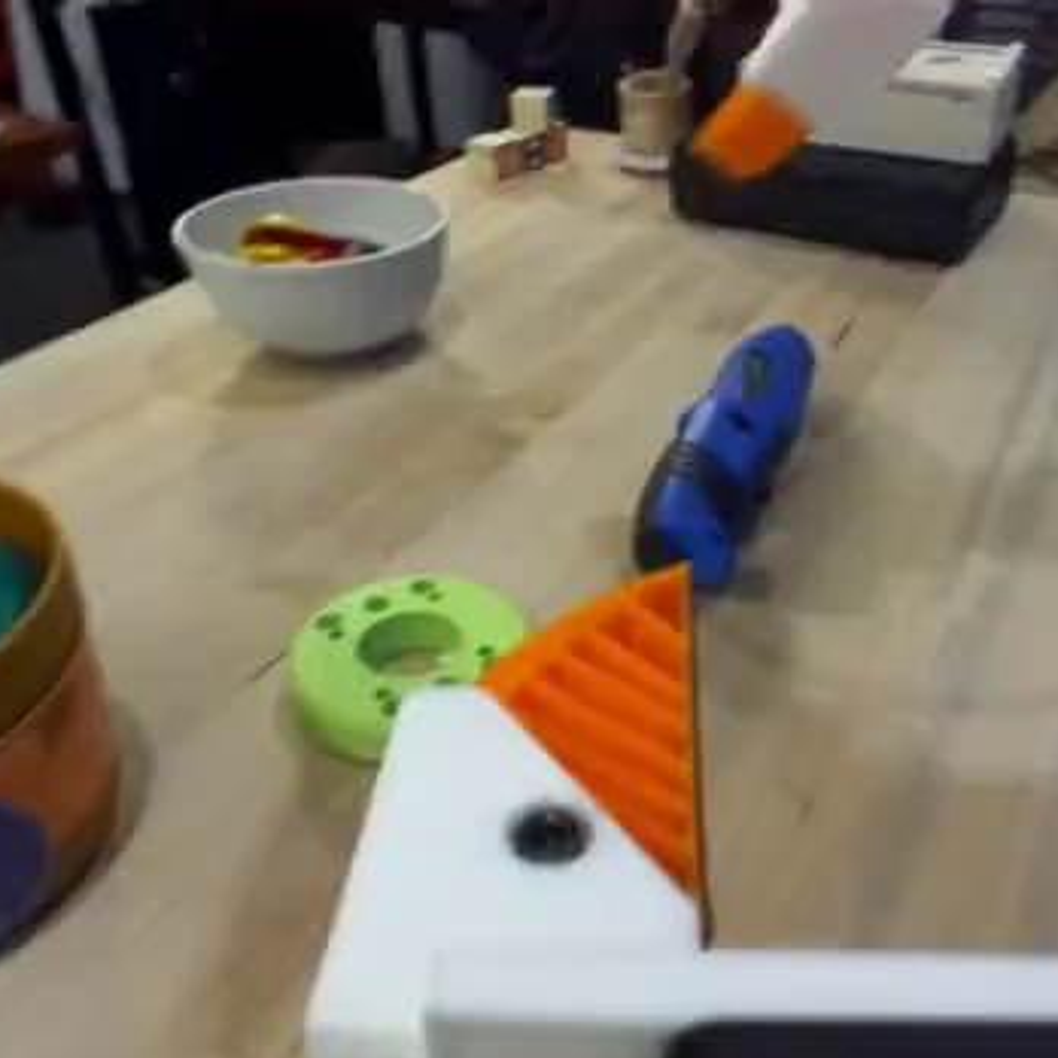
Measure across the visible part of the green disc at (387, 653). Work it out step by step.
Actual size ~ 8.5 cm
Edge pixels: (301, 723), (474, 584)
Size in pixels = sqrt((474 - 301)**2 + (723 - 584)**2) = 222 px
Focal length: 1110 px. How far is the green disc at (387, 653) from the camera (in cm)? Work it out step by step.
Depth = focal length * actual size / size in pixels = 1110 * 8.5 / 222 = 42.5 cm
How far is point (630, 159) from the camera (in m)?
0.952
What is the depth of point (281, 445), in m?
0.566
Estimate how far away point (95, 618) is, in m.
0.447
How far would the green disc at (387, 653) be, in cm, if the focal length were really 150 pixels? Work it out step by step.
Depth = focal length * actual size / size in pixels = 150 * 8.5 / 222 = 5.7 cm
